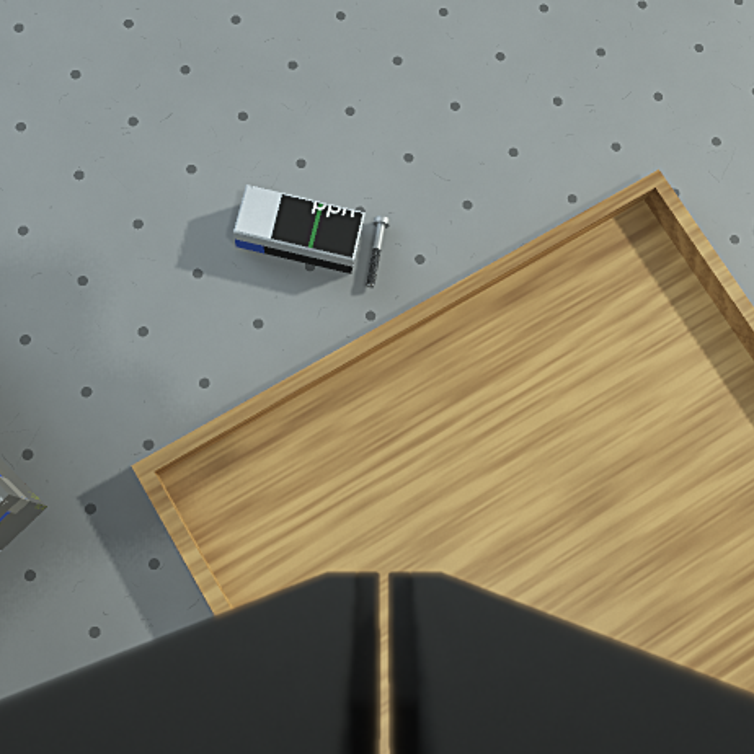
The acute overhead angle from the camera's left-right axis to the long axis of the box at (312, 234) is 12°.
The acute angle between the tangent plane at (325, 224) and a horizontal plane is 0°.
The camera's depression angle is 76°.
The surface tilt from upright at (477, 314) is 90°.
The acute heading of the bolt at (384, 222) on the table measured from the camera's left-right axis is 80°.
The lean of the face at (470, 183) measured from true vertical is 90°.
